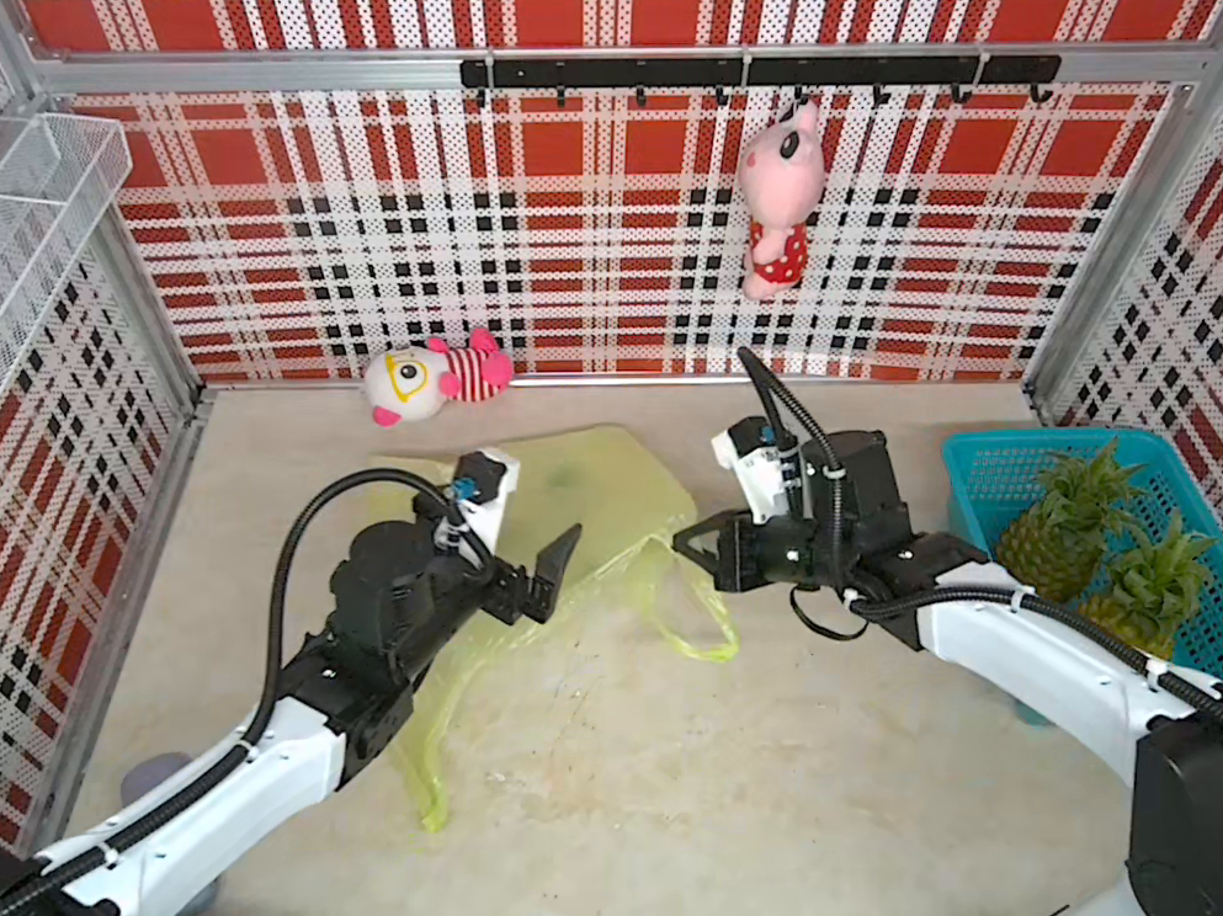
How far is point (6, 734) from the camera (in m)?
0.89
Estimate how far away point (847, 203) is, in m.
1.08
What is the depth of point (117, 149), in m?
0.91
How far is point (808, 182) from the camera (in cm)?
94.9
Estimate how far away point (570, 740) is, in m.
0.91
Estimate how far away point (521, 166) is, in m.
1.04
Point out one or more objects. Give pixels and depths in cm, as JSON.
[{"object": "pink hanging plush toy", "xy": [779, 169], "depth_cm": 91.8}, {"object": "black hook rail", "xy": [638, 75], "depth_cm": 90.1}, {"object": "white pink plush bird", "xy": [403, 384], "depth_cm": 114.1}]
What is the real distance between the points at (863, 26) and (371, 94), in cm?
51.1
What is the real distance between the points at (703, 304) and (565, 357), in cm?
20.6
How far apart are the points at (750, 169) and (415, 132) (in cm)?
36.8
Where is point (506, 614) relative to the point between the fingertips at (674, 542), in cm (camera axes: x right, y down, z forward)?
-14.9, 4.9, -12.3
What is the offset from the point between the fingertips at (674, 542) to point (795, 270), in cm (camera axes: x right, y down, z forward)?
15.2, -29.3, 15.7
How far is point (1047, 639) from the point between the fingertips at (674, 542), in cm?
36.7
